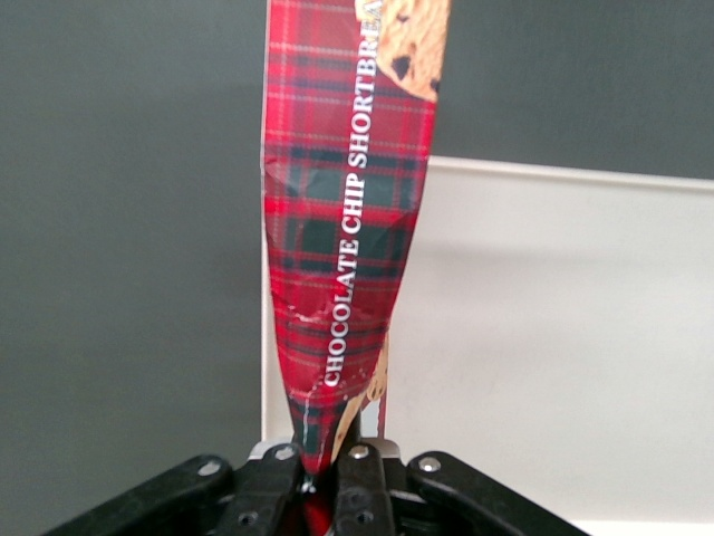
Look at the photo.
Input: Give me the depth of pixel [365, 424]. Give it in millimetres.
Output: It's about 134 mm away.
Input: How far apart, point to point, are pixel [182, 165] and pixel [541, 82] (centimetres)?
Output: The distance is about 19.9 cm.
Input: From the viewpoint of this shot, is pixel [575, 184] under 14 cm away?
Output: no
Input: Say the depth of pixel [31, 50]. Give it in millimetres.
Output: It's 215 mm away.
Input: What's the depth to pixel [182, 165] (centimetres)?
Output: Pixel [182, 165] sits about 23.5 cm away.
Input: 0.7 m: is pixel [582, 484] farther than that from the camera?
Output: no
